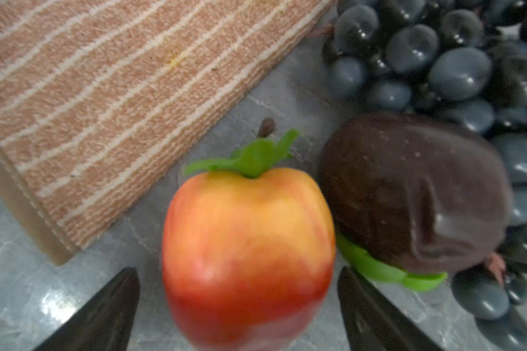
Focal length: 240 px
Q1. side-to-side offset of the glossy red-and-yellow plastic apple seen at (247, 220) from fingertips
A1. 0.3 centimeters to the right

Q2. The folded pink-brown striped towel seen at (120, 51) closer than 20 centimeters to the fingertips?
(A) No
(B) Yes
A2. B

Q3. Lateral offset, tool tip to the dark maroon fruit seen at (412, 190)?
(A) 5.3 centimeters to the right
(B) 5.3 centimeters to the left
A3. A

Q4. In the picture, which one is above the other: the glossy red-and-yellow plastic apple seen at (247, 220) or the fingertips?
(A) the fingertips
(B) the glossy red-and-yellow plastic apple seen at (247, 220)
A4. B

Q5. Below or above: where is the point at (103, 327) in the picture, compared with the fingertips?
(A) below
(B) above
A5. A

